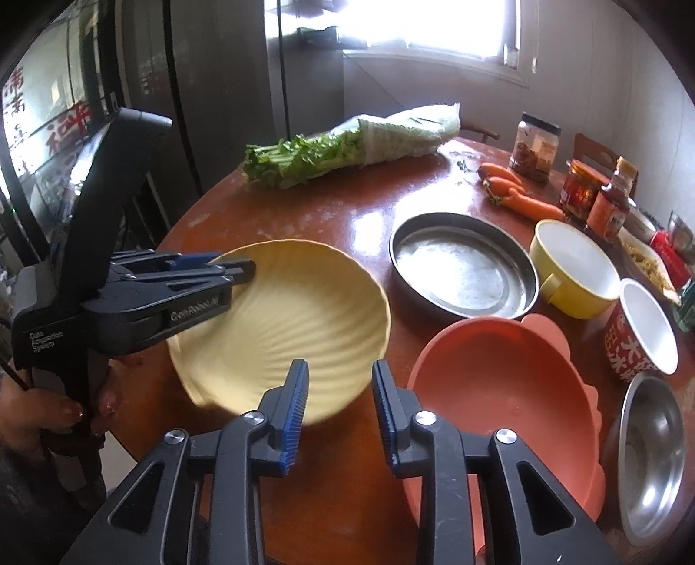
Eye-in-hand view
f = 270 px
Q1. Along the viewing direction, how far away is the plate @ (295, 321)? (in m)
A1. 0.185 m

Q2. I'd like the distance from the camera to the spot at pixel (472, 413). (in m)
A2. 0.139 m

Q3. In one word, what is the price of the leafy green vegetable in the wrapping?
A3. Unknown

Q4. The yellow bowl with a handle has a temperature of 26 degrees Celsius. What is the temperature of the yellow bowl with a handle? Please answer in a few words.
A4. 26 degrees Celsius

Q5. how far is it the plate @ (295, 321) to the round steel pan @ (462, 265)
(in m)
A5. 0.160 m

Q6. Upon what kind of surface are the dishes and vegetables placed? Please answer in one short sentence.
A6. They are placed on a glossy reddish-brown table.

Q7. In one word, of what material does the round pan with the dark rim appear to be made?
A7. Metal

Q8. How much distance lies between the yellow handled bowl @ (573, 265) and the salmon-pink scalloped bowl @ (499, 391), point to point? (in m)
A8. 0.191 m

